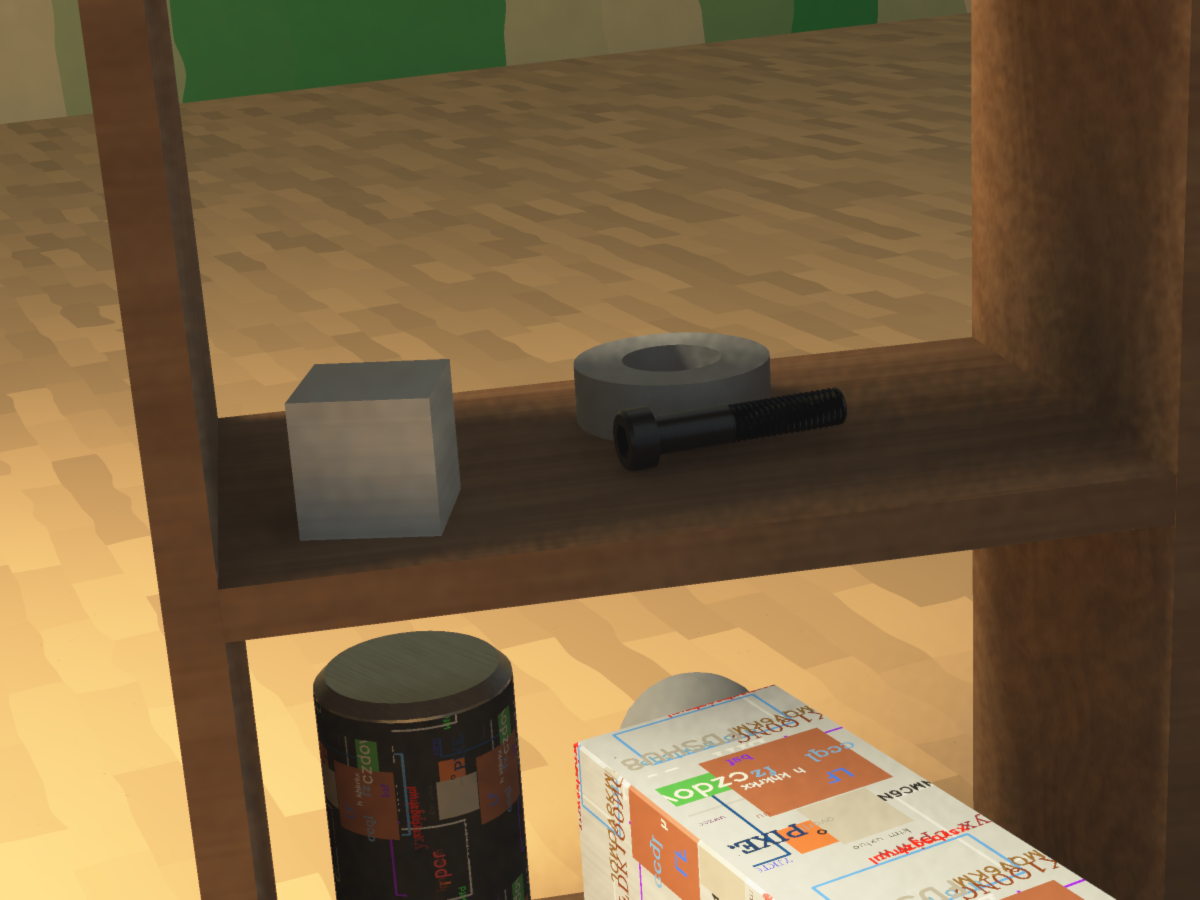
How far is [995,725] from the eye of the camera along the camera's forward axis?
73.7 centimetres

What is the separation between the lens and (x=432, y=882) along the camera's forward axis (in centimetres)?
64.8

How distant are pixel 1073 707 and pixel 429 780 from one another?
213 millimetres

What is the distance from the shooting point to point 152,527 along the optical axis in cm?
51.4

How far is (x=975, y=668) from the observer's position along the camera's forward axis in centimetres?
75.2

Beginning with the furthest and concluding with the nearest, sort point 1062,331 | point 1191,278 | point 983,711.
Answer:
point 983,711
point 1062,331
point 1191,278

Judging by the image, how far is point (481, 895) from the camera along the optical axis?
0.656 metres

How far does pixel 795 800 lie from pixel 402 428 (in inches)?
5.91

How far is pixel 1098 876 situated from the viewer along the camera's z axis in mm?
654

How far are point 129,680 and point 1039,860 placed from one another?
2.147 feet

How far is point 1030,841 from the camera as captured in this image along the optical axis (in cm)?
71.4

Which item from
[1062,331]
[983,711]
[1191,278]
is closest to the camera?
[1191,278]

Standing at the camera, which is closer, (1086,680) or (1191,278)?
(1191,278)

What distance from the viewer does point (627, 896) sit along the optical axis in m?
0.499

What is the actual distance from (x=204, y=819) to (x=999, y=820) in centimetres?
33.0

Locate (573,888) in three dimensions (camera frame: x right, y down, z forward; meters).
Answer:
(-0.010, 0.172, 0.785)

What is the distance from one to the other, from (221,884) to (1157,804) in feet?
0.908

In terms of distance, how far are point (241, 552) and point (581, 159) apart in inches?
74.33

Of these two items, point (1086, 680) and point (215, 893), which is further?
point (1086, 680)

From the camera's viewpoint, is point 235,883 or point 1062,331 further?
point 1062,331

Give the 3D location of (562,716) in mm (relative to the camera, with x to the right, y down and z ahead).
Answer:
(-18, 124, 934)

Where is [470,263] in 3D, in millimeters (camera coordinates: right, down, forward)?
(-122, -175, 1882)

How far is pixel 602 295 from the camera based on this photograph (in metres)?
1.728
